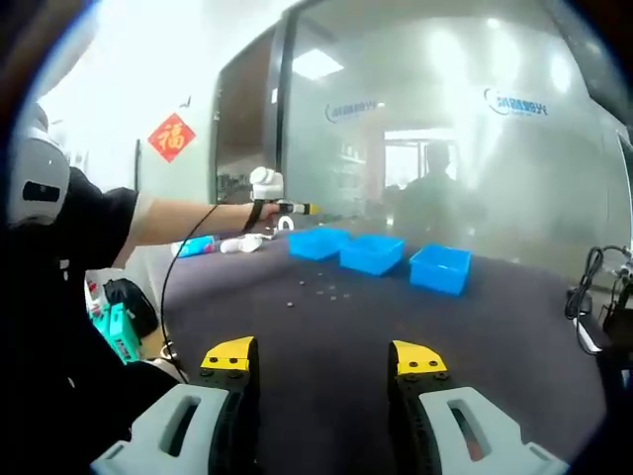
### When you look at this picture and think about how far things are from the camera, which would you say is nearer, the spot at <422, 365> or the spot at <235, 80>?
the spot at <422, 365>

### Say the depth of the spot at <318, 140>.
~0.833 metres

### Let me know the depth of the spot at <355, 311>.
~0.303 metres

### distance the spot at <318, 140> and the spot at <422, 365>
~0.915 metres

### how about the spot at <305, 190>, is it farther than 0.5 metres from the camera
Answer yes or no.
yes

### What's the range from the camera to the spot at <375, 355>?
~0.206 metres

### The spot at <222, 96> — depth?
~1.366 metres

